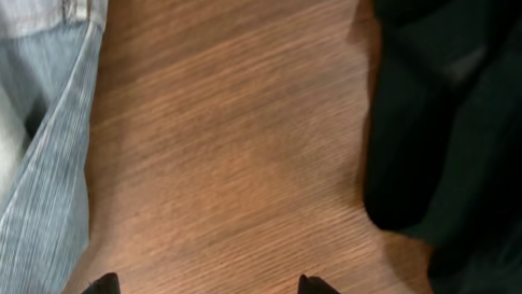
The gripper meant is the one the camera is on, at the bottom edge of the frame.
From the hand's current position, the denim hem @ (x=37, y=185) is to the left.
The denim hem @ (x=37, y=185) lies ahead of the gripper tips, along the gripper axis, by 0.075 metres.
